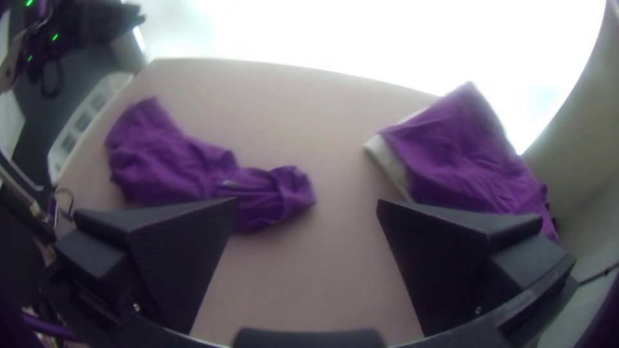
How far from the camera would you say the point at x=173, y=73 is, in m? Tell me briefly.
Somewhere near 0.613 meters.
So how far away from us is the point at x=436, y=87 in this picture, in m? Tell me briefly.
The point at x=436, y=87 sits about 0.569 meters away.
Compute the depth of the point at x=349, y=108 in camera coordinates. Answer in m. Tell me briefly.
0.450 meters, roughly.
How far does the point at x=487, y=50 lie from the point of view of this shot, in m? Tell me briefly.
Around 0.404 meters.
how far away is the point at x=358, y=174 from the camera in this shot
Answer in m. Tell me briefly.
Looks like 0.359 meters.
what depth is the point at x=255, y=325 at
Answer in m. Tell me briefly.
Roughly 0.223 meters from the viewpoint.
